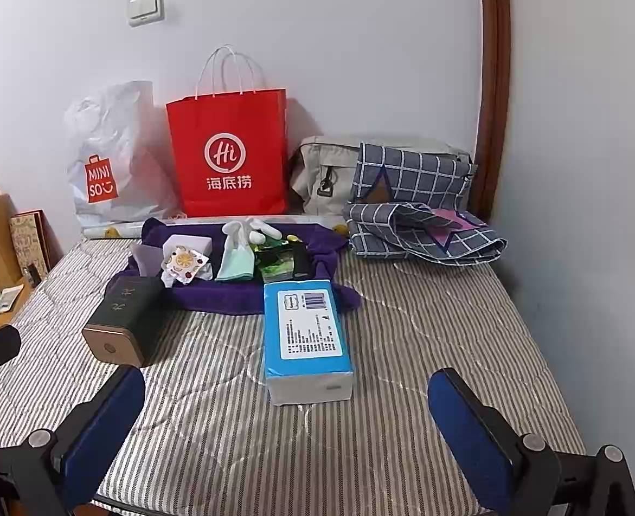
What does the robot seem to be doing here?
It seems to be getting ready to pick up or sort the items laid out on the bed, with its grippers still empty.

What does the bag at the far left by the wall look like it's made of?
Thin white plastic

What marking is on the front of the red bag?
It has a white circle with "Hi" inside it and white Chinese characters below.

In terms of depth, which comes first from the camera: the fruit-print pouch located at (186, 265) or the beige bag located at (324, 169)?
The fruit-print pouch.

